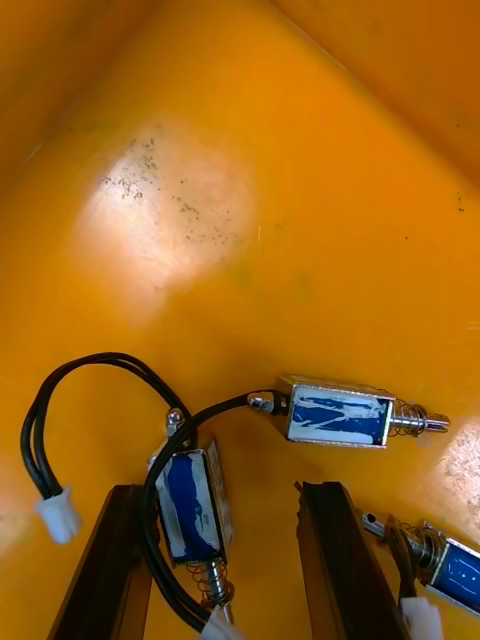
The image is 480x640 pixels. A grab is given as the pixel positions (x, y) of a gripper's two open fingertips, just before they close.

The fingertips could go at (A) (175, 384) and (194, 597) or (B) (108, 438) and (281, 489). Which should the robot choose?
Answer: A

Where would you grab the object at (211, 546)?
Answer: [[159, 401], [238, 583]]

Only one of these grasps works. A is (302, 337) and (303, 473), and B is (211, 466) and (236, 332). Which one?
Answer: A

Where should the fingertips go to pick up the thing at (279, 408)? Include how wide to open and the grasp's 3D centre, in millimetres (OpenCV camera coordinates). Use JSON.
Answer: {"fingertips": [[341, 476], [357, 345]], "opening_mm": 39, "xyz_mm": [35, 30, 116]}

